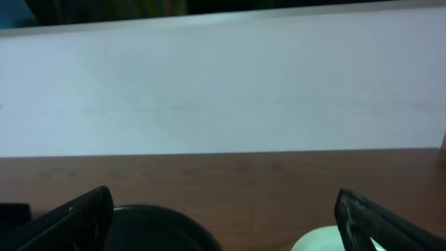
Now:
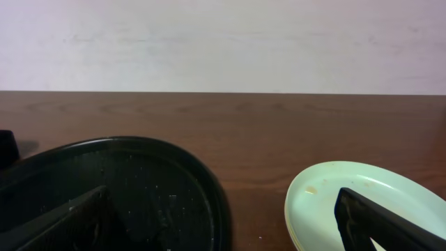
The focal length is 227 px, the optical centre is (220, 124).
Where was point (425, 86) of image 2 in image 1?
[412, 140]
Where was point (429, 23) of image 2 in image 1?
[402, 87]
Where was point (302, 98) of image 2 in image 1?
[298, 156]
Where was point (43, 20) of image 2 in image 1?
[64, 95]
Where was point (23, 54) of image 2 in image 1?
[42, 123]
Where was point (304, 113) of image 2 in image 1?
[301, 172]
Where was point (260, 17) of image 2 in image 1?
[254, 86]
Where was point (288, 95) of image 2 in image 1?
[285, 153]
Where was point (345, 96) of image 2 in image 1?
[338, 152]
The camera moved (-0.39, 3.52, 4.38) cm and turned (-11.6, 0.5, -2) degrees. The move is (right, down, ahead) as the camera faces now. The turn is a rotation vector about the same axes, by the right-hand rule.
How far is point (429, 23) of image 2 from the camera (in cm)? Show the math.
Match in image 1: (402, 87)
Lens distortion: small
With the camera's turn undone = (402, 87) rotated by (11.6, -0.5, 2) degrees = (410, 45)
Parallax in y = 45 − 23 = 22 px
Pixels from centre = 45 − 124 = -79 px
Depth = (focal length × move down − pixels from centre × move ahead) ÷ parallax = (227 × 3.52 − (-79) × 4.38) ÷ 22 = (799.04 − (-346.02)) ÷ 22 = 1145.06 ÷ 22 = 52.0 cm
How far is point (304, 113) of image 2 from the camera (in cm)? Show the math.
Match in image 1: (301, 172)
Lens distortion: small
With the camera's turn undone = (301, 172) rotated by (11.6, -0.5, 2) degrees = (296, 128)
Parallax in y = 128 − 113 = 15 px
Pixels from centre = 128 − 124 = 4 px
Depth = (focal length × move down − pixels from centre × move ahead) ÷ parallax = (227 × 3.52 − 4 × 4.38) ÷ 15 = (799.04 − 17.52) ÷ 15 = 781.52 ÷ 15 = 52.1 cm
